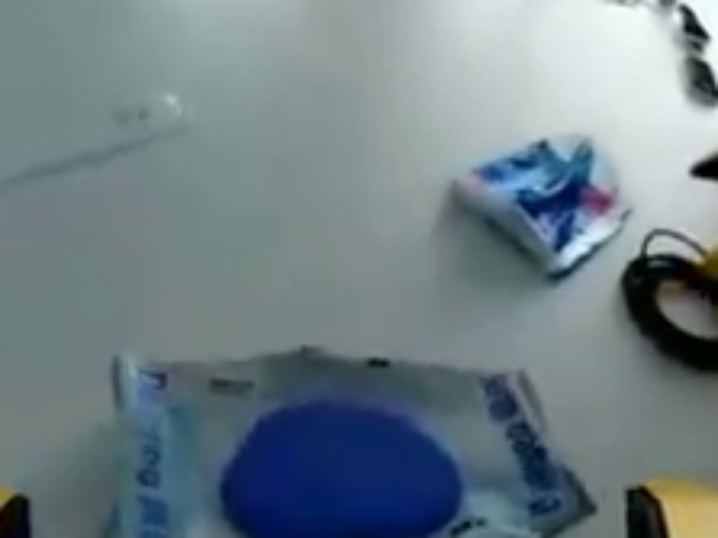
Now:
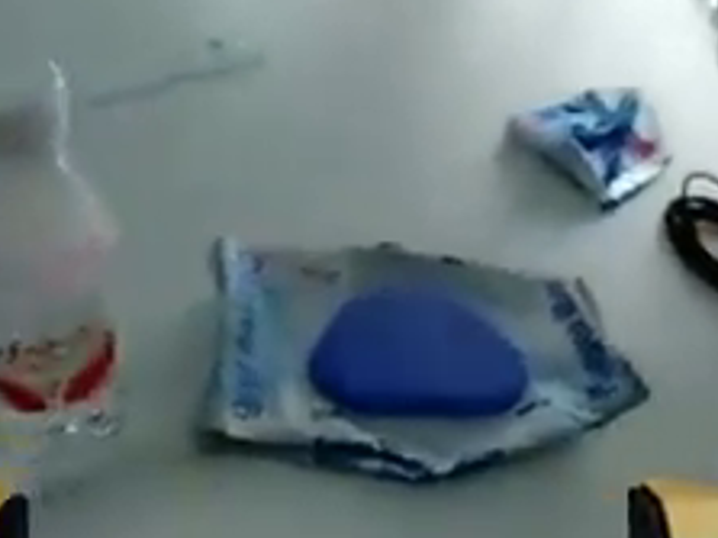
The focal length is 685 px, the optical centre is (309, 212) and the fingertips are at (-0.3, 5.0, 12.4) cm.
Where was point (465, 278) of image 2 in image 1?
[394, 380]
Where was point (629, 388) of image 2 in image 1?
[573, 502]
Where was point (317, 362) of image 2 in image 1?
[228, 489]
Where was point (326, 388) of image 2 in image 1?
[238, 518]
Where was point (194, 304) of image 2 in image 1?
[96, 425]
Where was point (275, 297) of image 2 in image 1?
[182, 417]
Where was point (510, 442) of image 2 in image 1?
out of view
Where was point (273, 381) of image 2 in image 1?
[180, 515]
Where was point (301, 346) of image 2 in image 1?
[210, 471]
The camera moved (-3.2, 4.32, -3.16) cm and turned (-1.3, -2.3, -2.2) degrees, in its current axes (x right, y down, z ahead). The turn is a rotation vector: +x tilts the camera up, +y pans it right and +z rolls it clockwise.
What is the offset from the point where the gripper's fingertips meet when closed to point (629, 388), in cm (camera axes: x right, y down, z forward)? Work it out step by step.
Same point in image 1: (573, 502)
Lens distortion: too large to triangulate
Depth by eye ~ 30.9 cm
Right of the camera ~ 16.0 cm
Down from the camera ~ 8.8 cm
Offset = (right, down, depth) - fingertips = (16.0, 8.8, 30.9) - (-0.3, 5.0, 12.4) = (16.3, 3.8, 18.5) cm
If I closed now, would that point be between the fingertips? no
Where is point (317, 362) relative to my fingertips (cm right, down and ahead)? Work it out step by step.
Same point in image 1: (228, 489)
Lens distortion: too large to triangulate
Depth by eye ~ 31.5 cm
Right of the camera = (x - centre x) * depth / focal length = (317 - 309) * 31.5 / 685 = 0.4 cm
Down from the camera = (y - centre y) * depth / focal length = (362 - 212) * 31.5 / 685 = 6.9 cm
Offset = (right, down, depth) - fingertips = (0.4, 6.9, 31.5) - (-0.3, 5.0, 12.4) = (0.7, 1.9, 19.1) cm
If I closed now, would that point be between the fingertips? no
